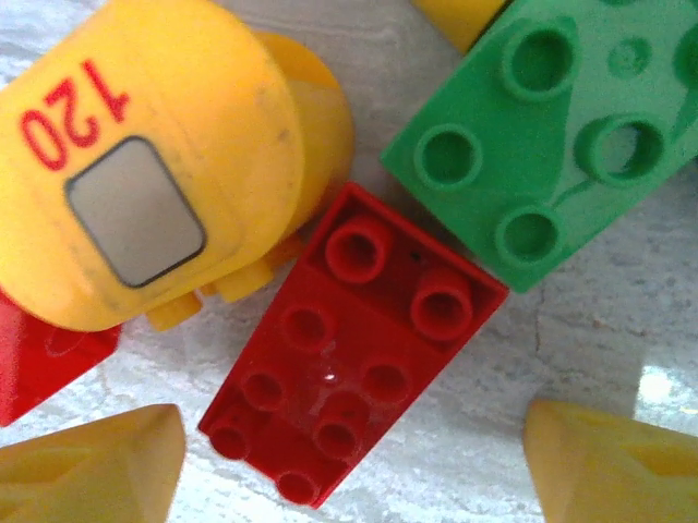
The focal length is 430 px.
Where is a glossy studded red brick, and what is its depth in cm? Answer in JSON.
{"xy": [354, 343], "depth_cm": 7.5}
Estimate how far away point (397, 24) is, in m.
0.075
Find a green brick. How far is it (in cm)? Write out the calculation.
Position in the image: (545, 143)
Opposite edges: (486, 29), (649, 192)
Span in the image = sqrt((649 - 486)^2 + (192 - 29)^2) = 231 px
Real span: about 3.1 cm
Depth = focal length * real span / span in the image = 430 * 3.1 / 231 = 5.8 cm
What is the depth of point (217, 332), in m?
0.105
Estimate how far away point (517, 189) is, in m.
0.060
